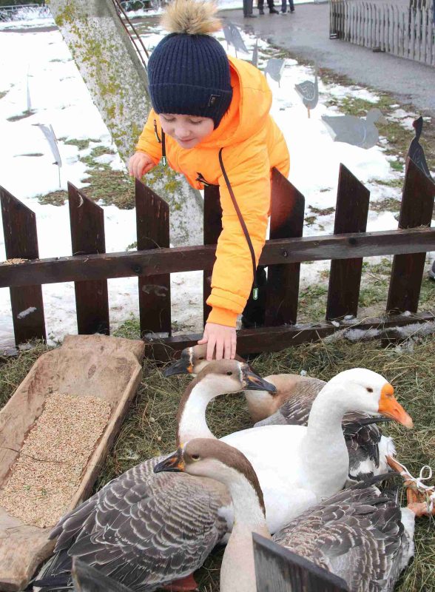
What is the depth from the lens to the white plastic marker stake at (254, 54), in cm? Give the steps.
Edge pixels: (256, 38), (254, 66)
True size across the view ≈ 35.4 cm
Size in pixels = sqrt((256 - 254)^2 + (66 - 38)^2) = 28 px
Focal length ≈ 610 px
Depth = focal length * true size / size in pixels = 610 * 35.4 / 28 = 771.2 cm
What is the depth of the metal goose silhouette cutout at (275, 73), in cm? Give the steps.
Edge pixels: (284, 59), (278, 84)
True size across the view ≈ 31.7 cm
Size in pixels = sqrt((284 - 278)^2 + (84 - 59)^2) = 26 px
Depth = focal length * true size / size in pixels = 610 * 31.7 / 26 = 743.7 cm
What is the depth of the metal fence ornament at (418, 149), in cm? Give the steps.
Edge pixels: (420, 116), (430, 180)
True size across the view ≈ 40.5 cm
Size in pixels = sqrt((430 - 420)^2 + (180 - 116)^2) = 65 px
Depth = focal length * true size / size in pixels = 610 * 40.5 / 65 = 380.1 cm
